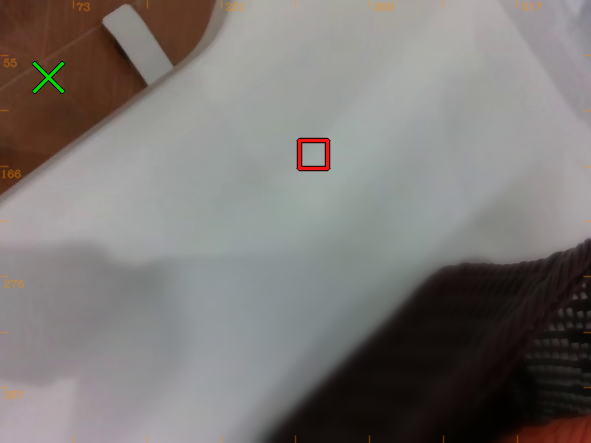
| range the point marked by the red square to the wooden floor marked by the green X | 0.859m |
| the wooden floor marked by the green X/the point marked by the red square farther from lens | The wooden floor marked by the green X |
